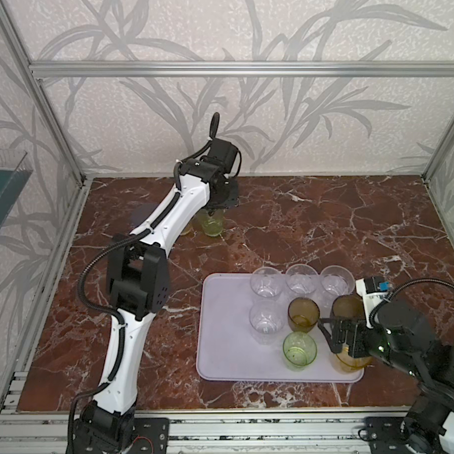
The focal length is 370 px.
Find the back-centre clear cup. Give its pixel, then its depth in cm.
(301, 279), 94.0 cm
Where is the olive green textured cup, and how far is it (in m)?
(302, 315), 0.906 m
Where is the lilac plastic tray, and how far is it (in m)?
(242, 329), 0.900 m
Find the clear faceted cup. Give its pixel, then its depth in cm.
(339, 280), 94.0 cm
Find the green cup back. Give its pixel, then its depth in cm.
(300, 348), 86.5 cm
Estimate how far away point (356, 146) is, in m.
1.210
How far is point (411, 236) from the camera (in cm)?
109.2
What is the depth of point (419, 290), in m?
0.980
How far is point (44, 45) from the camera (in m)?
0.934
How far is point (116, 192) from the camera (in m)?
1.199
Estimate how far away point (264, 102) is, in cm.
107.5
